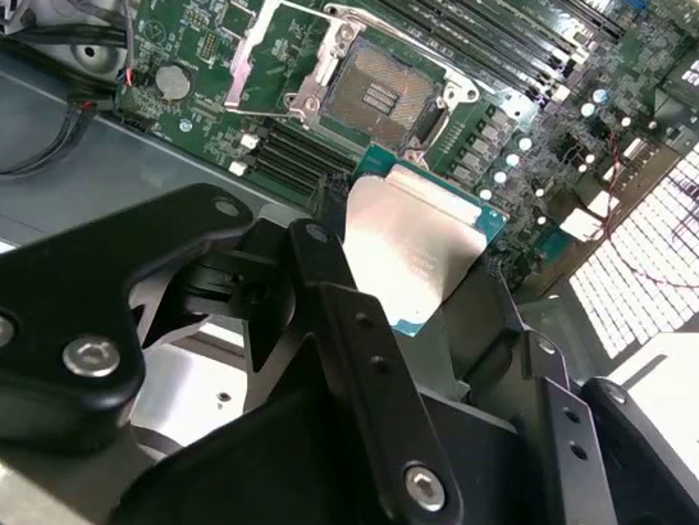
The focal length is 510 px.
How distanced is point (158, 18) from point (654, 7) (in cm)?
26.8

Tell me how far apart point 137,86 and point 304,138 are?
0.342 ft

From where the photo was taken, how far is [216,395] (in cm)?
44.0

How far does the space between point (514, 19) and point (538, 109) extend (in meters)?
0.055

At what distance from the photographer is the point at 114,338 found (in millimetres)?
68

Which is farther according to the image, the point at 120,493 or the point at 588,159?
the point at 588,159

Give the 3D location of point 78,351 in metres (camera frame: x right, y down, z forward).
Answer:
(-0.034, 0.011, 0.064)

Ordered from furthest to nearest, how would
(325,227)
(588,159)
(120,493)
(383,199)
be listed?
(588,159) → (383,199) → (325,227) → (120,493)

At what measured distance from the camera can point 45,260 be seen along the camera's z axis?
74 mm

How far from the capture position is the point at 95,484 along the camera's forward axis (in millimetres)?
61

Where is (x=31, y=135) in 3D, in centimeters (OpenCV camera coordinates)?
(-16.9, -6.8, 27.3)

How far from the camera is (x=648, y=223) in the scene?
28.9 cm

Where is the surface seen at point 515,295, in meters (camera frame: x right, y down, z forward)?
(0.121, 0.024, 0.367)

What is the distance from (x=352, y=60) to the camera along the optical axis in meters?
0.294

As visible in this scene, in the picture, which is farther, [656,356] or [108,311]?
[656,356]

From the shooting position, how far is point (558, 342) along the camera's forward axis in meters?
0.293

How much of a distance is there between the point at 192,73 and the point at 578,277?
10.73 inches

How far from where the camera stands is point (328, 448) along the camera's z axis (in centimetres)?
7.1

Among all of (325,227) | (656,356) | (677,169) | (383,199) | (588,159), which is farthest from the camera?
(588,159)

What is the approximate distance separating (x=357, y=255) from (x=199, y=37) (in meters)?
0.210

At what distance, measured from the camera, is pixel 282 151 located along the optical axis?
327 millimetres

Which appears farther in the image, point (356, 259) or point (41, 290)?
point (356, 259)
